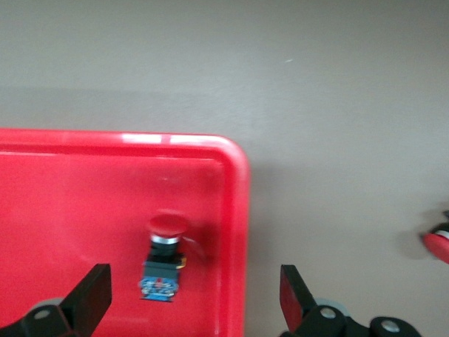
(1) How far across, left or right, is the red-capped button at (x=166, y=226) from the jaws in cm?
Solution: Left by 3.8cm.
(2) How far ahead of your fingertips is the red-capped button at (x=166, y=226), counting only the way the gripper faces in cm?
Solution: Around 12.2cm.
